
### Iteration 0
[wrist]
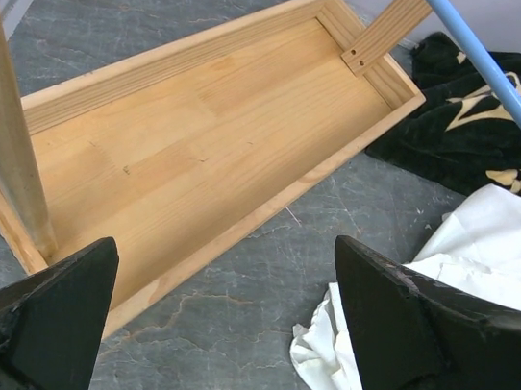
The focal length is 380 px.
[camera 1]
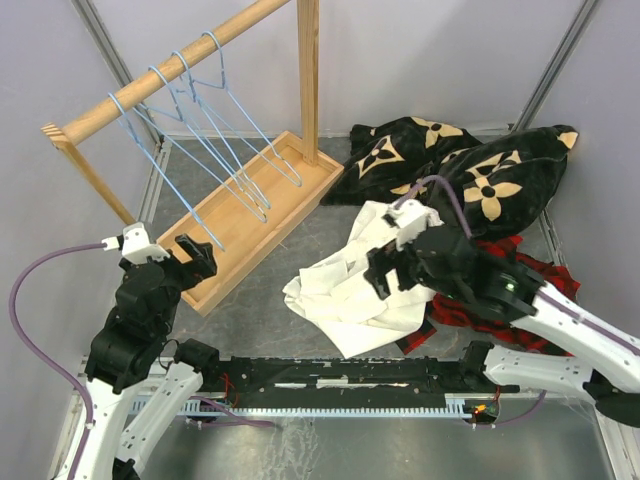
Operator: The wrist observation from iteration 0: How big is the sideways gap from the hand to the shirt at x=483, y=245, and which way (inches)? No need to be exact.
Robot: 12 inches right.

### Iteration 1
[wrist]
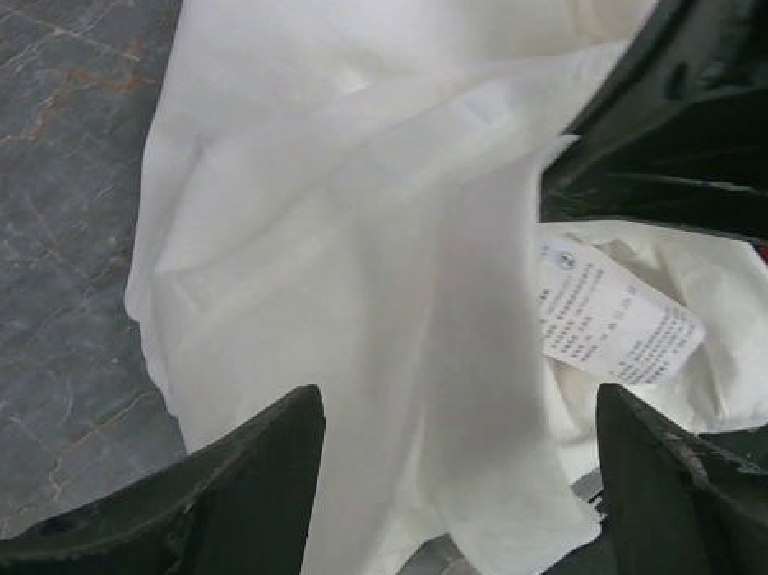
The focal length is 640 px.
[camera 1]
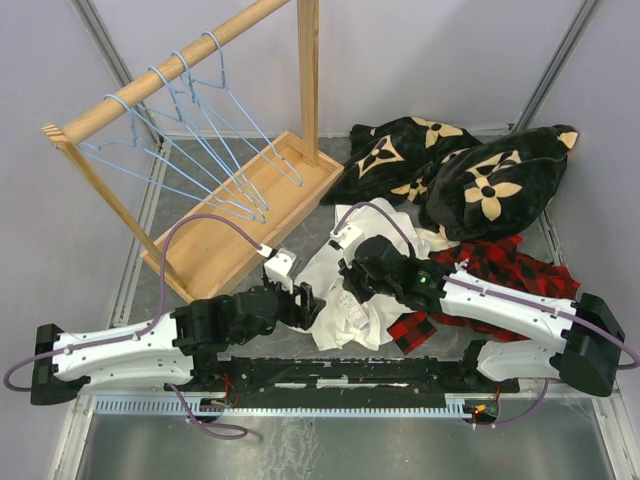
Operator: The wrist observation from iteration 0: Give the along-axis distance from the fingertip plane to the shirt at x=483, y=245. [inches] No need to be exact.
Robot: Approximately 6 inches.
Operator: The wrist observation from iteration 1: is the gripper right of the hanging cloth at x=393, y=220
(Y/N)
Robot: Y.
